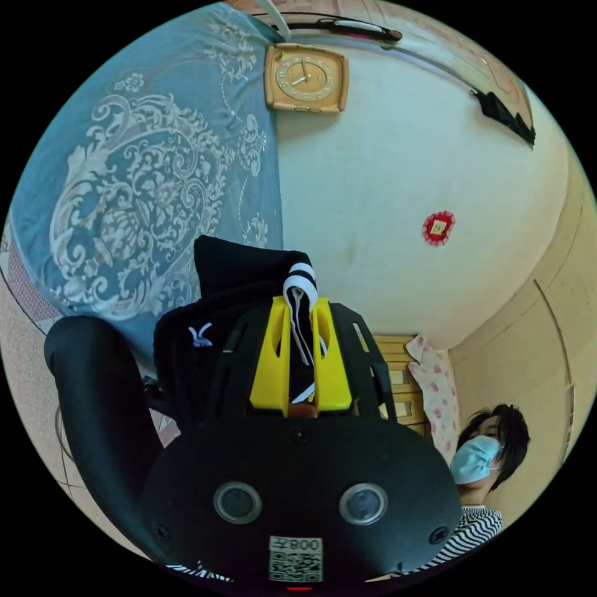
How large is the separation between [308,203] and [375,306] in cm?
177.9

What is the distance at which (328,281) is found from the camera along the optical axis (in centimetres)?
228.3

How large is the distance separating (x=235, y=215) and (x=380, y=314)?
2.564m

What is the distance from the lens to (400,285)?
2156 mm

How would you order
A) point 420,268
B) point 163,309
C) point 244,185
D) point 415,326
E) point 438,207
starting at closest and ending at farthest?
point 163,309 → point 244,185 → point 438,207 → point 420,268 → point 415,326

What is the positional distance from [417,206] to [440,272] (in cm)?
102.4

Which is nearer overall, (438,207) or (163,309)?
(163,309)

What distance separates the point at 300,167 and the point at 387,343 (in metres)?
2.968

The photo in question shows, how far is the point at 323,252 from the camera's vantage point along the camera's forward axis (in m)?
1.953

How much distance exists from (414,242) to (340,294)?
1.202 m

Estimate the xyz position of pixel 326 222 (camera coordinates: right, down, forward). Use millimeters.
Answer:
(268, -835, 1668)

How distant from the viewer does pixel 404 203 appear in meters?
1.363

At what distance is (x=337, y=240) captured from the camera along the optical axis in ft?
5.943

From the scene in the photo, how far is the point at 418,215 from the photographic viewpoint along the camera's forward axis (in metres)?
1.417

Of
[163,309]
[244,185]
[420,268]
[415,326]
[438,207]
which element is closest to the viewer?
[163,309]

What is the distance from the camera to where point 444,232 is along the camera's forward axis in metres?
1.478

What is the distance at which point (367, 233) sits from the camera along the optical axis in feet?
5.547

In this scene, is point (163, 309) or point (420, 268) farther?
point (420, 268)

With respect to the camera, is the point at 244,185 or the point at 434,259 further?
the point at 434,259

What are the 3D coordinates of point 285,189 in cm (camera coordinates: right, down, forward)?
(-14.6, -107.7, 143.7)

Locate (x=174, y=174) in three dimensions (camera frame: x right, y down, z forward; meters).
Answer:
(-0.359, -0.369, 0.331)

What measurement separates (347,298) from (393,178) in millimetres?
1661

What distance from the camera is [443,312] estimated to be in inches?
93.77
